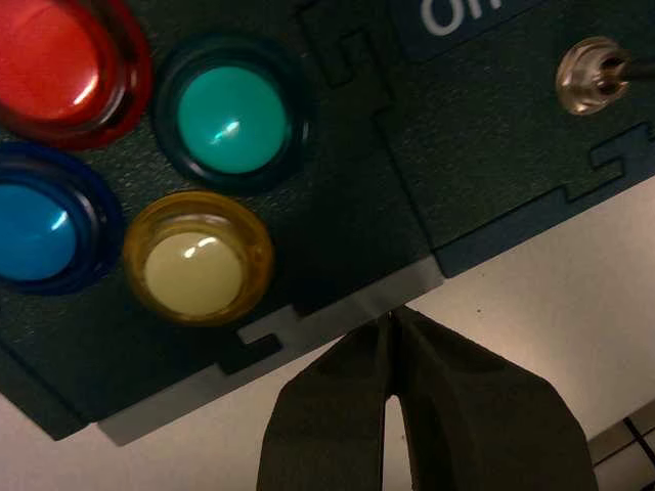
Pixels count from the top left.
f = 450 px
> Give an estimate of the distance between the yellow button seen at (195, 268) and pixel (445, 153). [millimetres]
63 mm
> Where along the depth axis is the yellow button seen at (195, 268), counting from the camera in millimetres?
99 mm
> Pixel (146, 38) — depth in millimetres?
90 mm
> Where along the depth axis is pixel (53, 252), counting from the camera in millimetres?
96 mm
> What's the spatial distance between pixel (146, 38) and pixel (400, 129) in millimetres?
56 mm
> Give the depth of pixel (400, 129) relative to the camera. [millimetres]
102 mm
